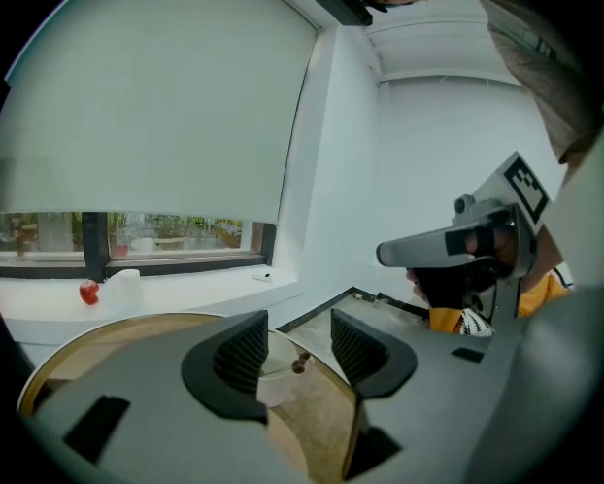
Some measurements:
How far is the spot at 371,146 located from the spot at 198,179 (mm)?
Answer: around 1455 mm
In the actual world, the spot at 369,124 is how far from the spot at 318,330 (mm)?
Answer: around 1811 mm
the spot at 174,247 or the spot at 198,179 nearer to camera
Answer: the spot at 198,179
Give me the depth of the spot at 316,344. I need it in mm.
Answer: around 805 mm
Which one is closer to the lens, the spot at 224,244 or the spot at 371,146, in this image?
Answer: the spot at 224,244
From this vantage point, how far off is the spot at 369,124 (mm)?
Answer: around 1093 mm
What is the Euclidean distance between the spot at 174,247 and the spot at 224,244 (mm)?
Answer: around 309 mm
